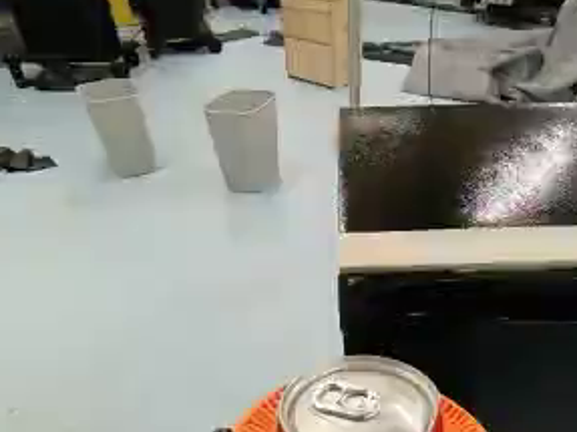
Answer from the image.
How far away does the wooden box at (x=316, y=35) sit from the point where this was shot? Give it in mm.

3735 mm.

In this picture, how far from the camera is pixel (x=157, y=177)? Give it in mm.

2658 mm.

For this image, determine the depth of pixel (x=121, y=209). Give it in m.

2.360 m.

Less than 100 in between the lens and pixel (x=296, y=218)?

Yep.

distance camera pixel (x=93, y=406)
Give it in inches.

51.3 in.

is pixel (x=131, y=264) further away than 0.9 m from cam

Yep.

